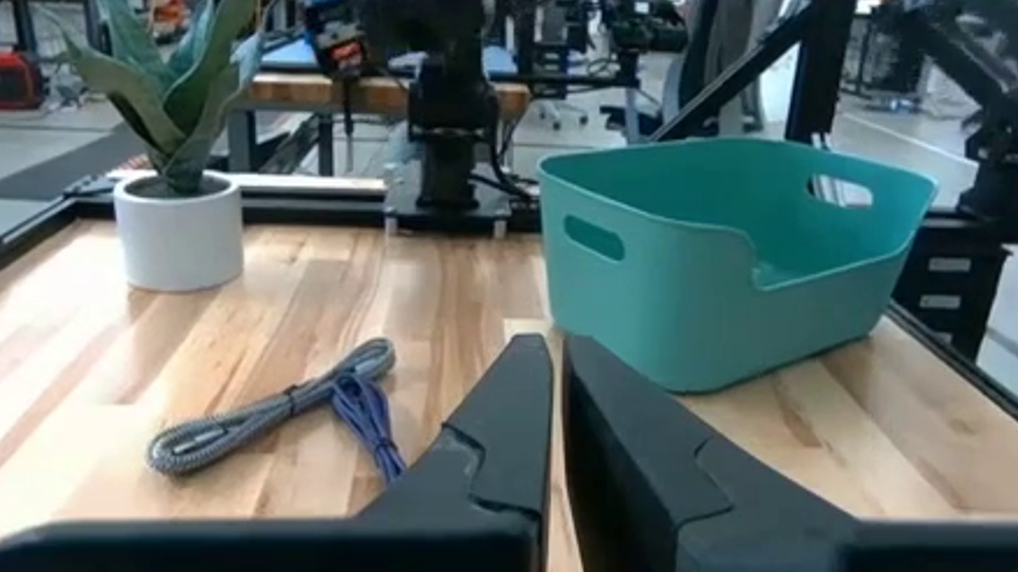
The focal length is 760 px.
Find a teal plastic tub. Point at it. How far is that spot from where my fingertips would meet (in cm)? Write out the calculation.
Where the fingertips would meet: pixel (574, 375), depth ≈ 11.0 cm
Teal plastic tub: pixel (733, 261), depth ≈ 44.1 cm
Ahead = object depth − fingertip depth = 44.1 − 11.0 = 33.1 cm
Right of the fingertips ≈ 12.4 cm
Down from the fingertips ≈ -0.8 cm
Straight-line distance = √(ahead² + right² + down²) = √(33.1² + 12.4² + (-0.8)²) = 35.4 cm
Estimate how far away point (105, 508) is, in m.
0.363
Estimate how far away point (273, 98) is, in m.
1.727
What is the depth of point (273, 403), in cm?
43.1
